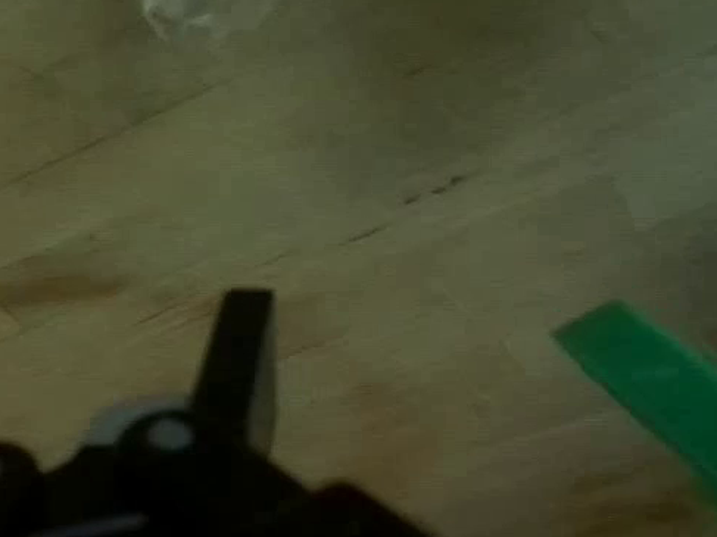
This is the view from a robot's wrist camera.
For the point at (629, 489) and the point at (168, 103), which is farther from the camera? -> The point at (629, 489) is farther.
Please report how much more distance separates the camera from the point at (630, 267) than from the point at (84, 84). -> Something like 41 millimeters.
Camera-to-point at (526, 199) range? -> About 275 millimeters.
